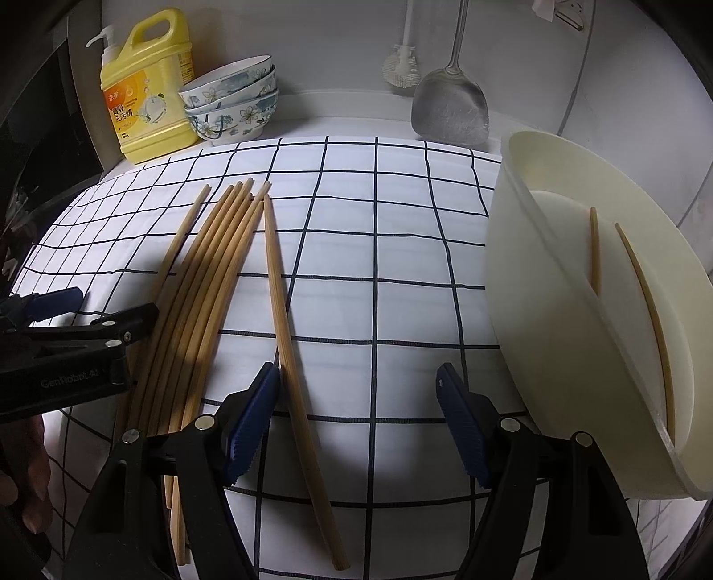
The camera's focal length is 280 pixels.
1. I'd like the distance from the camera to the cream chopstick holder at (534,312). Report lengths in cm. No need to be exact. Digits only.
9
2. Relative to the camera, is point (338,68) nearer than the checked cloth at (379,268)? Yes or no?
no
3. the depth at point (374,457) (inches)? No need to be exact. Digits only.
4
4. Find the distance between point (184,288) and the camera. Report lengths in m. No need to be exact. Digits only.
0.15
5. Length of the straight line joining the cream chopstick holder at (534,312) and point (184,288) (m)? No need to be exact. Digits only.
0.18
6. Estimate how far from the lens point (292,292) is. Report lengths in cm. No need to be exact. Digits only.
15
